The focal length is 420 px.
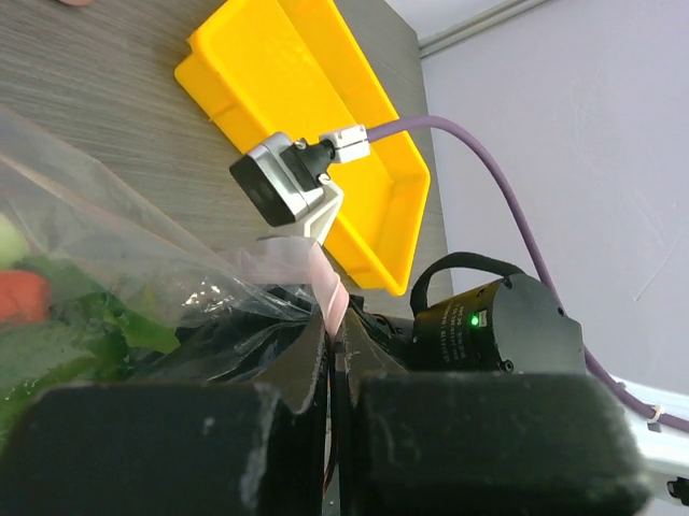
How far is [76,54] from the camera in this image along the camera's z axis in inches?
12.40

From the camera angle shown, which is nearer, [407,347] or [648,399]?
[407,347]

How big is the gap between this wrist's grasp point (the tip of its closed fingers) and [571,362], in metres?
0.106

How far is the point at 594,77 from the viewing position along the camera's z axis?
29.86 inches

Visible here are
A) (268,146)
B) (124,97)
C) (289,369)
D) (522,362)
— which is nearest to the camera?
(289,369)

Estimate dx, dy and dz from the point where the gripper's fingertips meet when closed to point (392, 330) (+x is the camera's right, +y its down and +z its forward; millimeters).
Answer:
(28, 18, 71)

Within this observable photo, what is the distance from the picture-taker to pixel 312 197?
208 mm

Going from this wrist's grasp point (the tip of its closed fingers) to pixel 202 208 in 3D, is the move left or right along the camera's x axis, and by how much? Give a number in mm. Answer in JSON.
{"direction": "left", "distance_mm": 128}

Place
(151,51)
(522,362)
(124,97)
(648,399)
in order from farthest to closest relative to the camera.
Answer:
(151,51), (124,97), (648,399), (522,362)

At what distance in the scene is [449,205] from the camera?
90.3cm

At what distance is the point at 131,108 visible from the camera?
34.5 cm

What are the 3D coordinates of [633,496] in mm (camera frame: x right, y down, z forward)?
(20, 16, 28)

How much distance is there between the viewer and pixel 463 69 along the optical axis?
2.951ft

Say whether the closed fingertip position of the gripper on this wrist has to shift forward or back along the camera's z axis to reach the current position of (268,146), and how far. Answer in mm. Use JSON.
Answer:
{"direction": "forward", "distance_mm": 50}

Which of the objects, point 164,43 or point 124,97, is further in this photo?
point 164,43

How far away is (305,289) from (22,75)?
277 mm

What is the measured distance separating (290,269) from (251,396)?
0.383ft

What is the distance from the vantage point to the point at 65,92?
0.999 feet

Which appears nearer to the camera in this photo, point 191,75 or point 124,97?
point 124,97

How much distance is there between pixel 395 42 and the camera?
0.811 m

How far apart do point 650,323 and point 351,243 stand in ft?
1.836

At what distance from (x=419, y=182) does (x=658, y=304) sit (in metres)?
0.449

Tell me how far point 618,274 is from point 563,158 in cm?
23.2

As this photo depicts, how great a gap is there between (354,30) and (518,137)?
382 mm

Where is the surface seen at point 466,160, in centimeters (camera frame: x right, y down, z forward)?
(25.5, -21.0, 88.7)

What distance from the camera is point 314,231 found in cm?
20.5

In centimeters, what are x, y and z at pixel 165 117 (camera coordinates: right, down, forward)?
(-15.9, -12.6, 37.0)
